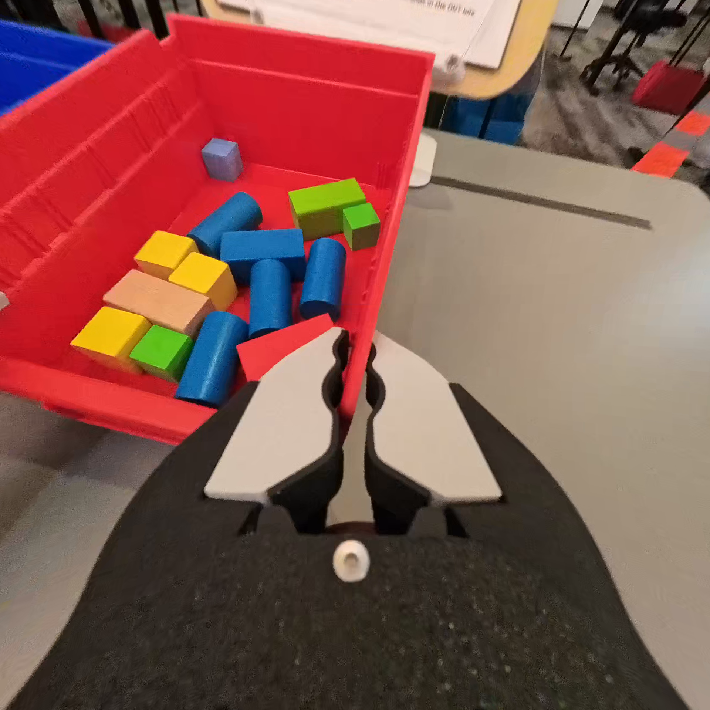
Looking at this photo, what's the depth of the blocks at (269,296)? No need to be exact.
201 mm.
What's the distance from my viewpoint to the spot at pixel (305,10)? No need to be exact.
288 mm.
Given 800 mm, is the spot at pixel (456,274) nearer the camera than that?
Yes.
